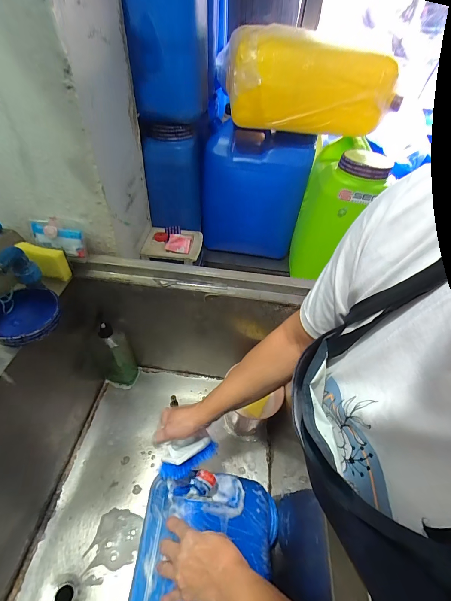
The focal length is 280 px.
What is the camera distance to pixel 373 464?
0.227 metres

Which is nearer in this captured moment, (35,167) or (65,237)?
(35,167)

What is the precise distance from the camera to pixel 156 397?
2.741ft

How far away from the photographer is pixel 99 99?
0.540m

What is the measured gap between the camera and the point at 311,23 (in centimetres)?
100.8

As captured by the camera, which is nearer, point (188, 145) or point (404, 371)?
point (404, 371)

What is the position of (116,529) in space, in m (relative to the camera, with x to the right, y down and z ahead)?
(-0.251, 0.528, 0.636)

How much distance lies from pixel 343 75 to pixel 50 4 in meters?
0.565

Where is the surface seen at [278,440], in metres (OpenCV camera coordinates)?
(0.153, 0.404, 0.796)

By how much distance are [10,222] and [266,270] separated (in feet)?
2.580

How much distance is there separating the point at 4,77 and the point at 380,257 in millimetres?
587

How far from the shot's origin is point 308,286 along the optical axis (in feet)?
2.010

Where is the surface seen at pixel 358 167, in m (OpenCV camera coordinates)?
(0.310, -0.309, 0.643)

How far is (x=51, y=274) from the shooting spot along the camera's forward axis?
1.931 feet

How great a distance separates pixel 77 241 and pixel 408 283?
617mm

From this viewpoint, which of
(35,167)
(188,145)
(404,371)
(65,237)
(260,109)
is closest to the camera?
(404,371)

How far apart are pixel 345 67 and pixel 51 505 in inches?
47.16

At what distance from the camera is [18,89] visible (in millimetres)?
429

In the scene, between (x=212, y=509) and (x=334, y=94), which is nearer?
(x=212, y=509)

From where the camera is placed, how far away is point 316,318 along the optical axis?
0.348 m

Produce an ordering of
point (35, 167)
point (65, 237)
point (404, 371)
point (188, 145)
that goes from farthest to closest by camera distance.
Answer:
point (188, 145) → point (65, 237) → point (35, 167) → point (404, 371)

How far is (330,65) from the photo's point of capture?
595 mm

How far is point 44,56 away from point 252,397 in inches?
23.29
